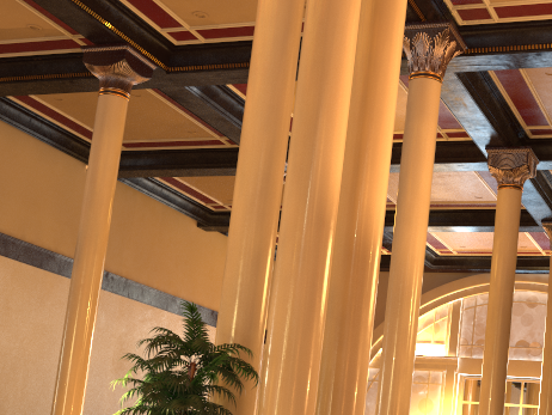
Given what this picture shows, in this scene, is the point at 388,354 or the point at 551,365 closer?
the point at 388,354

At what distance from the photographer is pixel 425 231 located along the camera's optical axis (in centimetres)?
1076

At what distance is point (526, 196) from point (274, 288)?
37.2 feet

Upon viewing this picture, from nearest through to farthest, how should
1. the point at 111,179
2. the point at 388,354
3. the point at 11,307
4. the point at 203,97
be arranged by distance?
the point at 388,354
the point at 111,179
the point at 203,97
the point at 11,307

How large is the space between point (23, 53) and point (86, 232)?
126 inches

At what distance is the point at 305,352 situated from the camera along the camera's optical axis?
6209 mm

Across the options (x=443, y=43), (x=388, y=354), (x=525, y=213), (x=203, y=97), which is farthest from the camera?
(x=525, y=213)

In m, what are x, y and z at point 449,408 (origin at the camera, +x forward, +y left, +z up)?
(22.86, -4.00, -4.52)

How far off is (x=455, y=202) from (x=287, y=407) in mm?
13214

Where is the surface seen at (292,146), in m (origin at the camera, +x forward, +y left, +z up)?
(6.61, -0.11, 0.37)

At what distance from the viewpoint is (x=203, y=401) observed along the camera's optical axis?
6457 mm

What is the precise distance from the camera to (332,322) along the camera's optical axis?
703 cm

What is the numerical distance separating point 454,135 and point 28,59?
6.04 metres

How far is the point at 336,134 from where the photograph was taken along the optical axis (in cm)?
657

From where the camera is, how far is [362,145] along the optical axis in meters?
7.30

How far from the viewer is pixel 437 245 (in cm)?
2244

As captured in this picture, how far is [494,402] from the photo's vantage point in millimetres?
13845

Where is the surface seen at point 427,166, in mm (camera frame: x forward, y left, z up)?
(10868, -1595, 422)

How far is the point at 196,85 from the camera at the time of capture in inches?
545

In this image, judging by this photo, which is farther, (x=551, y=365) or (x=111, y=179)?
(x=551, y=365)

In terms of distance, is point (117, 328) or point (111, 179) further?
point (117, 328)

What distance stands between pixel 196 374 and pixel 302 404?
91cm

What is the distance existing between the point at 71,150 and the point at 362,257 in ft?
37.4
